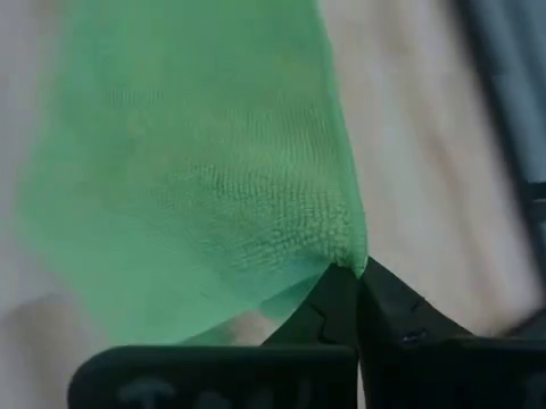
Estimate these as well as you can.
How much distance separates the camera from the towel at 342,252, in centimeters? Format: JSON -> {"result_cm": 10.6}
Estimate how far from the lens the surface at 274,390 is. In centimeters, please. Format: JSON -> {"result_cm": 3.6}
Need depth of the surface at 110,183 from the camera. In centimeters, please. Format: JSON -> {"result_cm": 28.1}
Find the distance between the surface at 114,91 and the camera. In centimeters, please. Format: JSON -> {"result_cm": 29.5}
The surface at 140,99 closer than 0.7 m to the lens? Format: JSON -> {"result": true}
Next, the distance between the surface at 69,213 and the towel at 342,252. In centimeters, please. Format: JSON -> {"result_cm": 24.3}
